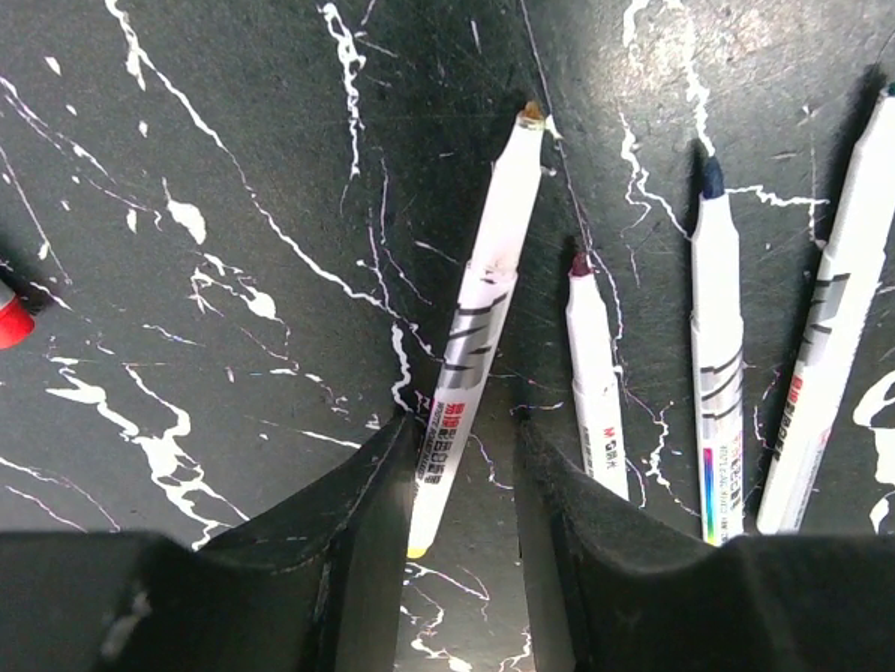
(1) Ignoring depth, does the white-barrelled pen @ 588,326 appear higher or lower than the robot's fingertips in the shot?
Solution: Higher.
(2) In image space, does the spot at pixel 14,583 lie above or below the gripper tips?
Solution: Below.
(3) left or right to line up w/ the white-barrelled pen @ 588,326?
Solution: Right.
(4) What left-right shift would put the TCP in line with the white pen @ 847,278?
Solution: 2.8in to the right.
